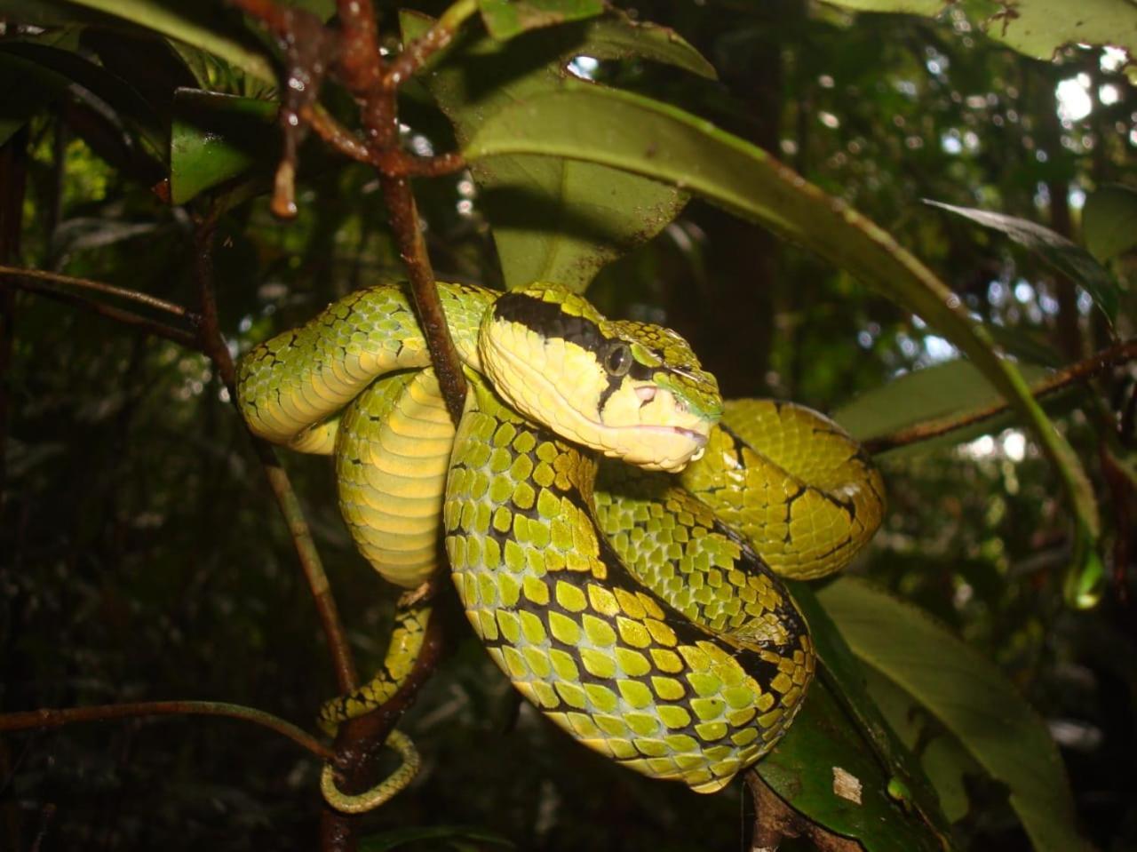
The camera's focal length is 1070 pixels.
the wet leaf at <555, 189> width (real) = 0.041 meters.
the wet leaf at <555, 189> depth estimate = 0.173 meters.
